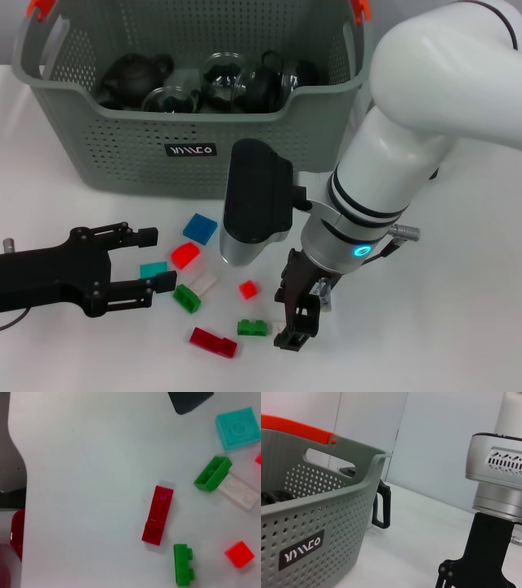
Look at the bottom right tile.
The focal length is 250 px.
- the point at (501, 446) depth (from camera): 0.255 m.
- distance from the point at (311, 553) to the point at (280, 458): 0.269 m.
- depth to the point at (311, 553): 0.258 m.
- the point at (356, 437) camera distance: 0.742 m.
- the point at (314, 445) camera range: 0.444 m.
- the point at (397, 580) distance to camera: 0.404 m.
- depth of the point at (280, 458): 0.462 m.
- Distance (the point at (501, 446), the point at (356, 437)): 0.543 m.
